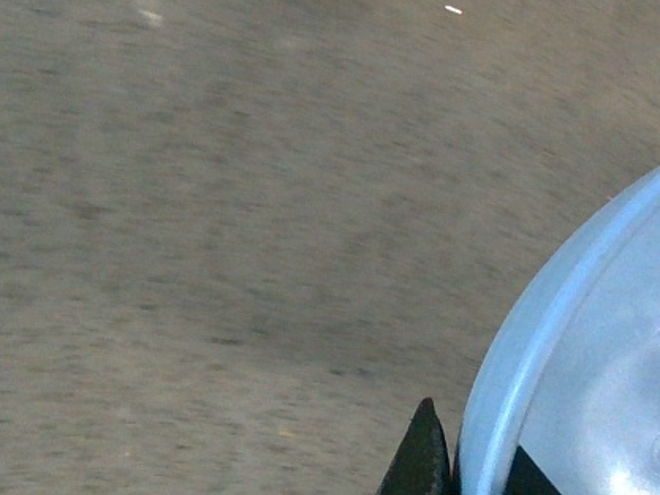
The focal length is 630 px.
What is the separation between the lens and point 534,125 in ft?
1.110

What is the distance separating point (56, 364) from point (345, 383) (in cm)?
10.8

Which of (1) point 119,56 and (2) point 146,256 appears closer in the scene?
(2) point 146,256

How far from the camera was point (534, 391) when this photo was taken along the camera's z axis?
7.6 cm

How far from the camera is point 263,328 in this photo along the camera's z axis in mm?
256

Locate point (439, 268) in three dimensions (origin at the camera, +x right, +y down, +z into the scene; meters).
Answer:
(0.051, 0.010, 0.289)

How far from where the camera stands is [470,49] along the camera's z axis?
0.345 metres

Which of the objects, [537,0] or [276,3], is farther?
[537,0]

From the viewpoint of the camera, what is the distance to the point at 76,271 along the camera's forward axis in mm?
244

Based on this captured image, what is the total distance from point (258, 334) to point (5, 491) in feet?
0.329

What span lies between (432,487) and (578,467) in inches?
2.80

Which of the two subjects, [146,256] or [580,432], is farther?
[146,256]

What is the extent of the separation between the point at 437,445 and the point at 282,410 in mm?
171

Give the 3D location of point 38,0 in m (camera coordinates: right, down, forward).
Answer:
(-0.121, -0.102, 0.281)

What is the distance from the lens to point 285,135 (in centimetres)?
29.1

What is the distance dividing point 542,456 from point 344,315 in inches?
5.82

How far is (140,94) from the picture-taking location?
27.8 cm

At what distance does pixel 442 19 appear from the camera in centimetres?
34.6

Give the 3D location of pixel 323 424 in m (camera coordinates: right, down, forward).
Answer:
(-0.002, 0.071, 0.249)

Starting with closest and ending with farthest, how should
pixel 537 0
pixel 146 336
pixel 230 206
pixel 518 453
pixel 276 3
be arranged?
1. pixel 518 453
2. pixel 146 336
3. pixel 230 206
4. pixel 276 3
5. pixel 537 0

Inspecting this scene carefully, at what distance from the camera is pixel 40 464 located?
0.217 meters

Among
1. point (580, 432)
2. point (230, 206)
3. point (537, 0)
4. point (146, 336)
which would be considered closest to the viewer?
point (580, 432)
